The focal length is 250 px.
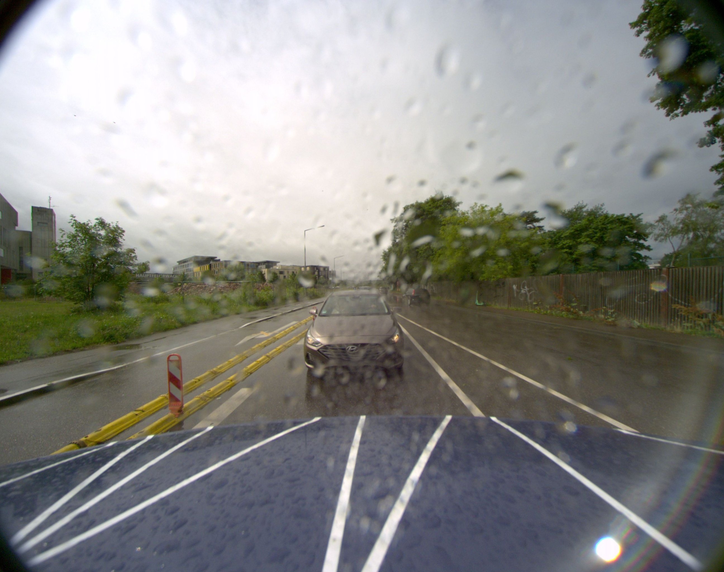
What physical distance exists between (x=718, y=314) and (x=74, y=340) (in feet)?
60.3

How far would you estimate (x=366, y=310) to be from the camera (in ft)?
20.0

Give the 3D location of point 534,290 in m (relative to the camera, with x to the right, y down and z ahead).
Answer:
(9.76, 0.09, 14.48)

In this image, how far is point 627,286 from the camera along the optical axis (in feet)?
31.7

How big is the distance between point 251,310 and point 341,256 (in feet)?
143

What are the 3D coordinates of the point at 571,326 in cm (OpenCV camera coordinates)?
(883, 158, 1077)

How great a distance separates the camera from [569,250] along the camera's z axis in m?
52.0

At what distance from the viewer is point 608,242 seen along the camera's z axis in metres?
49.1

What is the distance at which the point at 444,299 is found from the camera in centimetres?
2674

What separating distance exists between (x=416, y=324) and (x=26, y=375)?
11.1m

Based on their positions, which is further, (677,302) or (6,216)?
(6,216)

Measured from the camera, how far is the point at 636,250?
46213 mm

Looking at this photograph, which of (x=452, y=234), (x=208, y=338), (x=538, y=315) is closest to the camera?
(x=208, y=338)

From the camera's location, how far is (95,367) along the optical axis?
18.3 feet

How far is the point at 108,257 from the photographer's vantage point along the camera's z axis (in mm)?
13548

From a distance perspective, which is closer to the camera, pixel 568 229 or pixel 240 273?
pixel 568 229

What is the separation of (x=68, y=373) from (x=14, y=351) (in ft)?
8.55

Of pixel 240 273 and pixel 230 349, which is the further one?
pixel 240 273

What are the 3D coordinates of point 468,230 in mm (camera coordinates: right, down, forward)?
(8324, -4627, 20163)

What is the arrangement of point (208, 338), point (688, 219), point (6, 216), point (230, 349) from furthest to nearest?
point (6, 216) > point (688, 219) > point (208, 338) > point (230, 349)

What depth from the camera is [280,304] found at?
2243 centimetres

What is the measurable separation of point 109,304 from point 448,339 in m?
17.0

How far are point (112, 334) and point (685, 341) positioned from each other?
16.9 m
